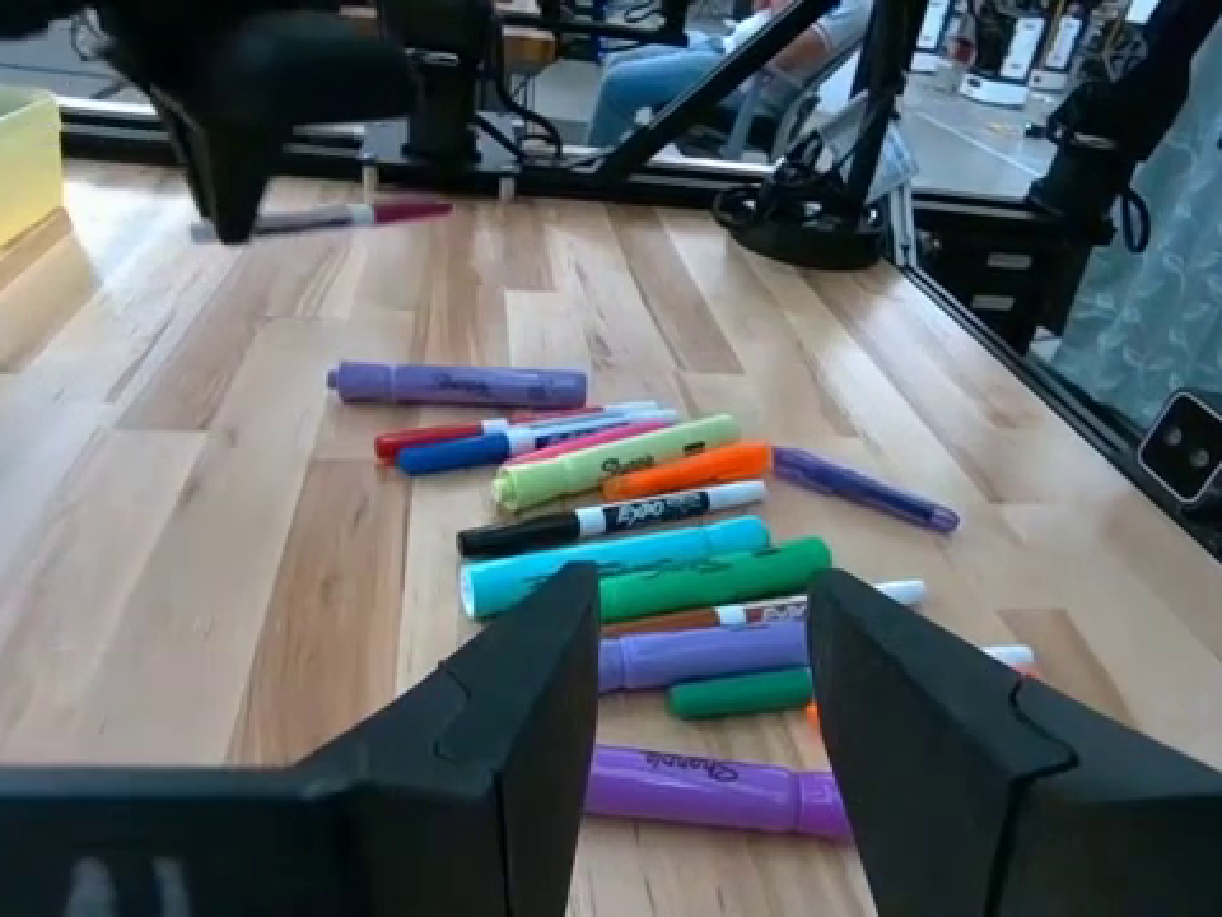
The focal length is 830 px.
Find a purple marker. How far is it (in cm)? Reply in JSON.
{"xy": [647, 785], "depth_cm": 23.0}
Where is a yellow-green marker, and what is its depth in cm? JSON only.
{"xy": [528, 485], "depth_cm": 34.3}
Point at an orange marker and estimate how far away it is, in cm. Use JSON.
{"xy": [731, 462], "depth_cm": 38.2}
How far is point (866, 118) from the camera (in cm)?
67.1
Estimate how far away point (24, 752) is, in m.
0.23
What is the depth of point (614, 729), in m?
0.26
